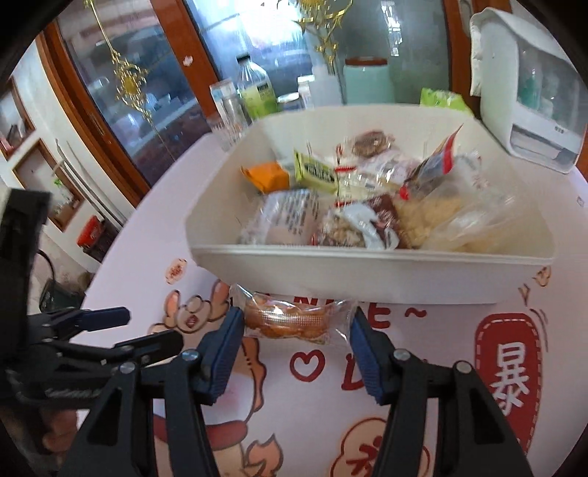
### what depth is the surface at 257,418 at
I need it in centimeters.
14.9 cm

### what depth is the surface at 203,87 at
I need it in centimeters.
45.4 cm

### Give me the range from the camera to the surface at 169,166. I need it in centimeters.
84.3 cm

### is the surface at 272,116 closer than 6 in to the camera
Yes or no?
no

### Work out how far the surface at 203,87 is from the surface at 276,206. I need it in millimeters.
521 mm

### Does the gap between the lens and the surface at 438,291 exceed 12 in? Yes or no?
no

